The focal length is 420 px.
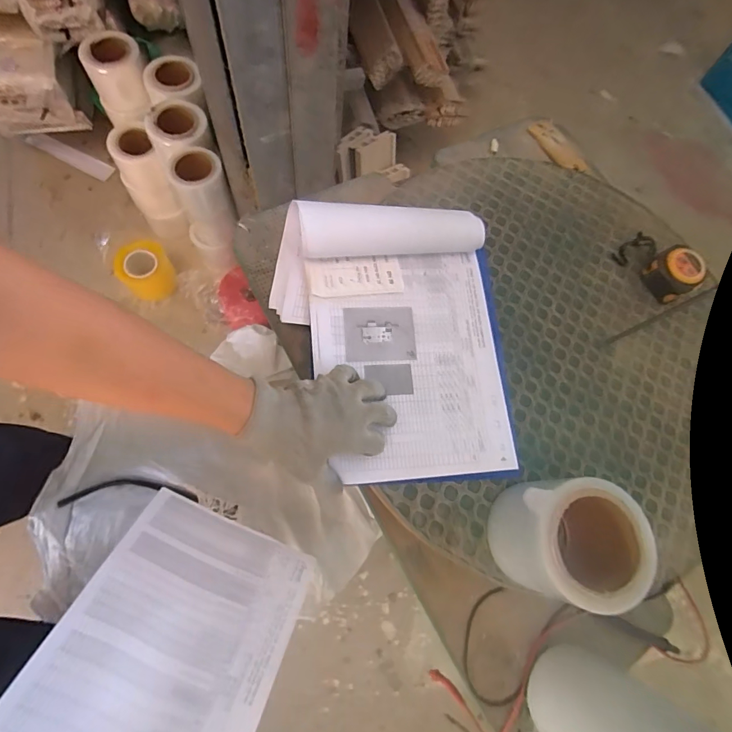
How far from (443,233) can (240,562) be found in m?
0.45

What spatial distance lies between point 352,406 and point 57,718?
13.93 inches

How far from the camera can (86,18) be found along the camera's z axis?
0.92 meters

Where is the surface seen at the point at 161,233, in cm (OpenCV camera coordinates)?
(-58.6, -38.1, 120.5)

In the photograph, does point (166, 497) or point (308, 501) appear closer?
point (166, 497)

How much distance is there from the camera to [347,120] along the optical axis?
1116 millimetres

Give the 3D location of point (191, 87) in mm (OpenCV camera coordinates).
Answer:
(-380, -607, 917)

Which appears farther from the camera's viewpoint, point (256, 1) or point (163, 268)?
point (163, 268)

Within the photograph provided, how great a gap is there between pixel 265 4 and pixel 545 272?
0.49 m

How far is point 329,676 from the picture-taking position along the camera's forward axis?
0.94 meters

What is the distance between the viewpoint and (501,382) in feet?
1.60

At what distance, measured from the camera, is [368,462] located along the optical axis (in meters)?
0.44

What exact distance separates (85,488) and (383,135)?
3.152 ft

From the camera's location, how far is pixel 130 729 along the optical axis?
36.5cm

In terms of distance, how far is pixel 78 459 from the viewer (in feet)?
2.34

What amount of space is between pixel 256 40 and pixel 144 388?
535mm

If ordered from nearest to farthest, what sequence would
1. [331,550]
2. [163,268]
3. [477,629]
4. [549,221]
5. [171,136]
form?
1. [477,629]
2. [549,221]
3. [331,550]
4. [171,136]
5. [163,268]

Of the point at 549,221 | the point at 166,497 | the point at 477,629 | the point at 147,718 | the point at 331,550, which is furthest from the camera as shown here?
the point at 331,550

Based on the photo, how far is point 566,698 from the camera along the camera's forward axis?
36.7 cm

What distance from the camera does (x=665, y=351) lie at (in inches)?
21.21

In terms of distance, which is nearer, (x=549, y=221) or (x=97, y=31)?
(x=549, y=221)

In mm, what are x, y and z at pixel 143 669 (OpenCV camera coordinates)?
(-208, 283, 392)

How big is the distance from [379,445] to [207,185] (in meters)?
0.73
